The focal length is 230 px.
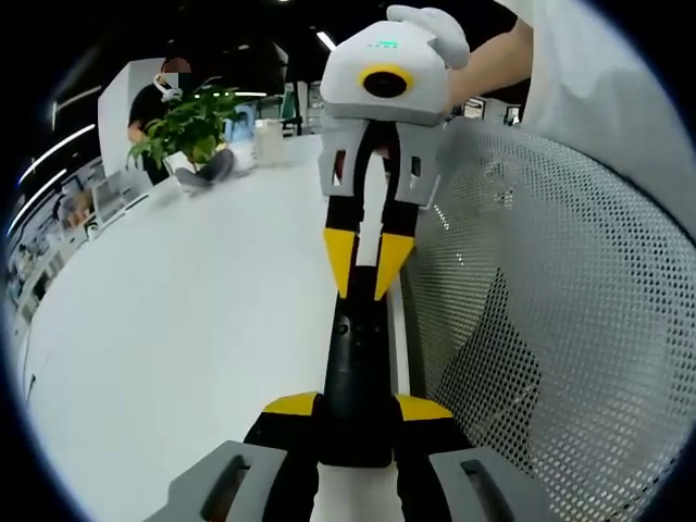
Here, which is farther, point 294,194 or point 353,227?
point 294,194

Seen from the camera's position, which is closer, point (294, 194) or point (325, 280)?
point (325, 280)

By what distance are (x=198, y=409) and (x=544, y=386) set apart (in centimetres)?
22.0

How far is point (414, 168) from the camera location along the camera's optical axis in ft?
0.464

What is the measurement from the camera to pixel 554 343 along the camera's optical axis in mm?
98

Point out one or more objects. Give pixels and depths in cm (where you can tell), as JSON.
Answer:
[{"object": "white perforated mesh wall", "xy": [544, 315]}, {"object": "potted plant", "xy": [189, 125]}, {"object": "long black remote control", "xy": [355, 364], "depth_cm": 12.9}, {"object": "white table", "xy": [186, 326], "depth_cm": 15.9}, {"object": "seated person", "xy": [146, 107]}]

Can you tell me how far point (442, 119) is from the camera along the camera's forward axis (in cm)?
11.8

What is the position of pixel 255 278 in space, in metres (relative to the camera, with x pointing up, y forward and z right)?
(0.001, 0.206, -0.101)

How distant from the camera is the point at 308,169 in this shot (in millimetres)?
504

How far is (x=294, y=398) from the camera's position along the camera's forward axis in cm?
9.5

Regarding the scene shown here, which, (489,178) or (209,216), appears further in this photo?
(209,216)

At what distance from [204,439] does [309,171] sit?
1.741ft

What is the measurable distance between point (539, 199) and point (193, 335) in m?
0.290

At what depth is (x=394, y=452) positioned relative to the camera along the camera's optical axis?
3.23 inches

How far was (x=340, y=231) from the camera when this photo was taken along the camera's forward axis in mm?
145

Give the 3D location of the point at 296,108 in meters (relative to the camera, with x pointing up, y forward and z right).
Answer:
(1.255, 1.294, -0.469)

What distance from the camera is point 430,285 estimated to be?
19.9cm

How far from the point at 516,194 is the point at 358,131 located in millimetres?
127
